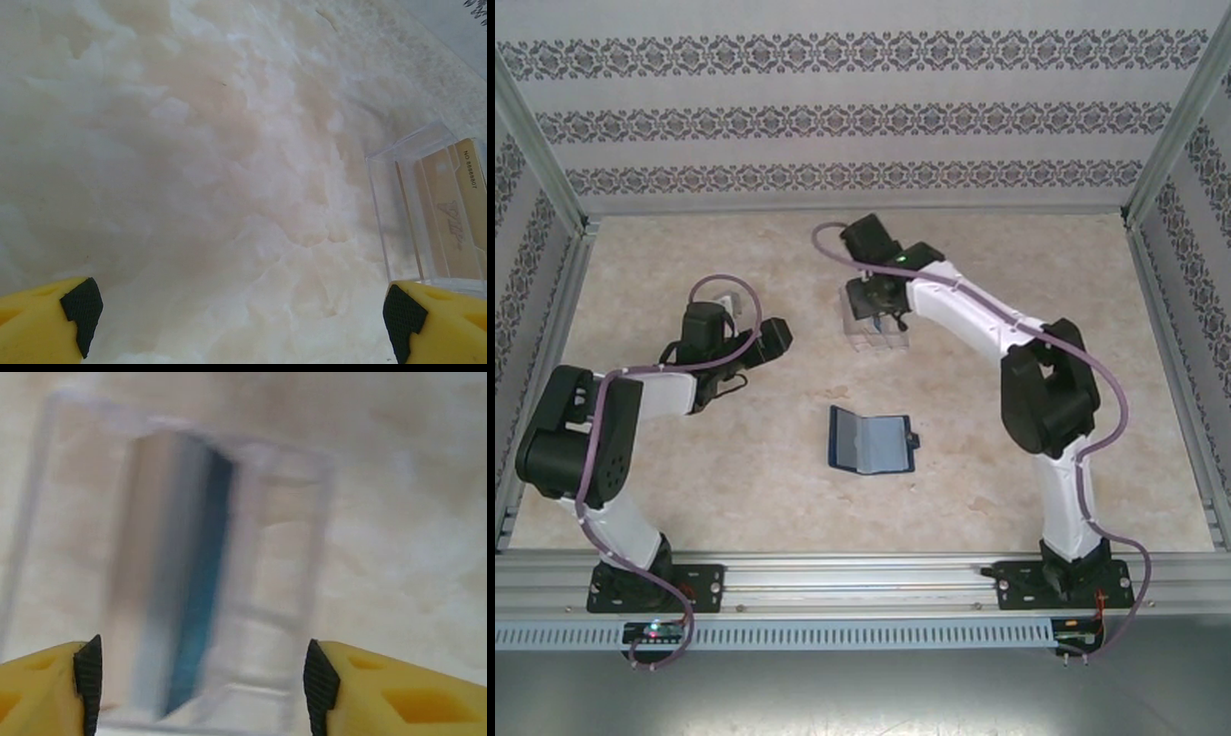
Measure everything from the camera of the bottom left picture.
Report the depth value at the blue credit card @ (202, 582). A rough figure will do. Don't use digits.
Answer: twenty centimetres
